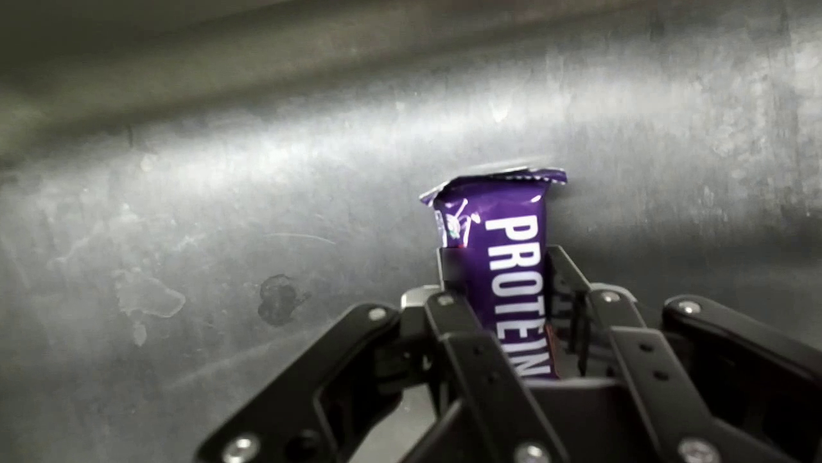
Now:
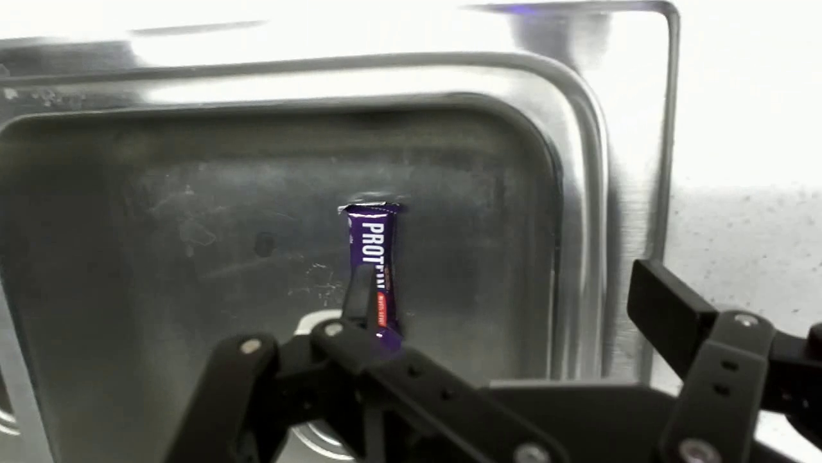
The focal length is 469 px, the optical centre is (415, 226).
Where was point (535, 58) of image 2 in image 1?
out of view
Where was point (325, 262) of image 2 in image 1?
hidden
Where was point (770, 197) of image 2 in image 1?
out of view
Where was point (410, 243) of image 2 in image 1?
[575, 258]
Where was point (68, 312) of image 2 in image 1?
out of view
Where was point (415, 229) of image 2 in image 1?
[584, 226]
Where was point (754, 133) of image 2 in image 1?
out of view
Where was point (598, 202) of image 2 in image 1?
out of view
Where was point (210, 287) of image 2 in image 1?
[183, 398]
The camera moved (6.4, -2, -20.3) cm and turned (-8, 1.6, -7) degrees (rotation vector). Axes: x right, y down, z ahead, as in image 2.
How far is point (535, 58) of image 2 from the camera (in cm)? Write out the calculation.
In image 1: out of view, so can't triangulate
Depth by eye ≈ 22.4 cm
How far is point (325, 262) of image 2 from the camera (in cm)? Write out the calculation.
In image 1: hidden, so can't triangulate
Depth by eye ≈ 41.3 cm
